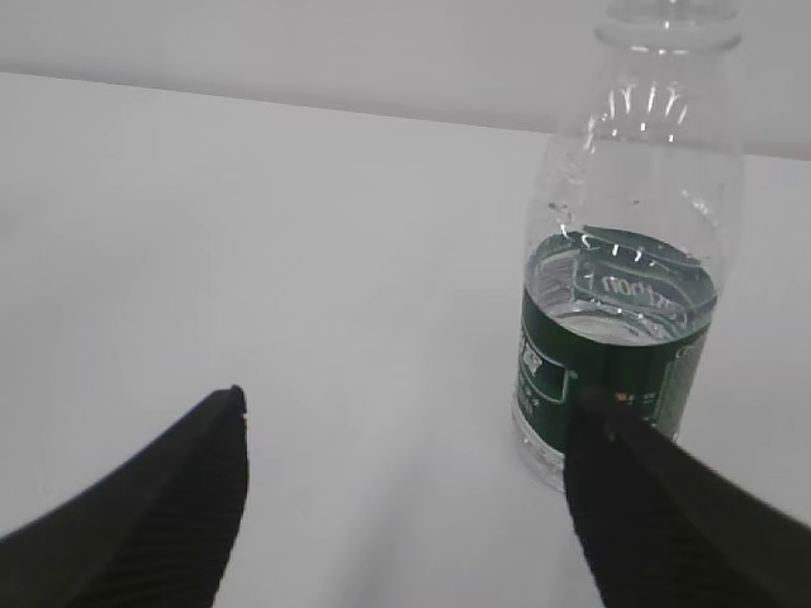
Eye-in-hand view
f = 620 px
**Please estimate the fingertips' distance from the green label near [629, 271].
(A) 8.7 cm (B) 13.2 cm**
(A) 8.7 cm

